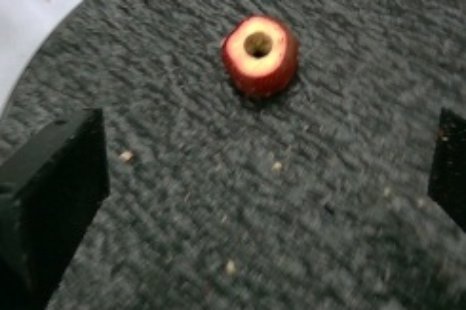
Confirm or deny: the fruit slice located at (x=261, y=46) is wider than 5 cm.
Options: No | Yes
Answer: No
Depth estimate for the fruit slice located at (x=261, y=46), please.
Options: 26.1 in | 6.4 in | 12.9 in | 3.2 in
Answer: 6.4 in
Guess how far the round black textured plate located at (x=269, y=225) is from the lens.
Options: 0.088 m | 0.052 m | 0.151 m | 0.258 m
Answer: 0.151 m
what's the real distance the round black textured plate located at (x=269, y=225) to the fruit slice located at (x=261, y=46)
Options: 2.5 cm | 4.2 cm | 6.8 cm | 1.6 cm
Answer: 6.8 cm
